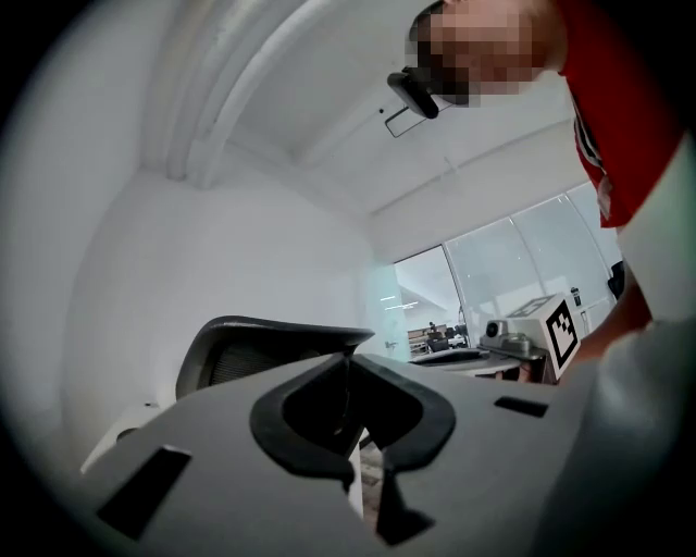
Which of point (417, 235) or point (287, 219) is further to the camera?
point (417, 235)

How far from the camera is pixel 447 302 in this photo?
2446 mm

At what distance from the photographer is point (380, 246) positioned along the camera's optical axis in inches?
112.20

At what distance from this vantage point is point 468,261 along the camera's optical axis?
2.264 metres

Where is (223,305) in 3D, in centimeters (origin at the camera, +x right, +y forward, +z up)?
(-84.3, 94.7, -18.7)

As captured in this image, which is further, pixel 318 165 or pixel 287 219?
pixel 318 165

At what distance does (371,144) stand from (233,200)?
6.922 ft

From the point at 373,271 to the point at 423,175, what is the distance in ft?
6.545

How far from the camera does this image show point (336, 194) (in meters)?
2.437

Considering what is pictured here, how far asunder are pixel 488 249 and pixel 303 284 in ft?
9.045

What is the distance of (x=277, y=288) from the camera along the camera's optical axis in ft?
4.292

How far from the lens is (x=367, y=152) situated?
86.24 inches

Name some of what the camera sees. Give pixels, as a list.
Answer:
- ceiling (272, 87)

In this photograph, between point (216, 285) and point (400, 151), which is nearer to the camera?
point (216, 285)

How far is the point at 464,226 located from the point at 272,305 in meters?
2.919

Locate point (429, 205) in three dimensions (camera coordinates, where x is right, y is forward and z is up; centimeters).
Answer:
(144.0, 262.2, 129.6)

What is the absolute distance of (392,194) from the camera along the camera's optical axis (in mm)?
2828

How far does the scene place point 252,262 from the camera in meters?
1.206
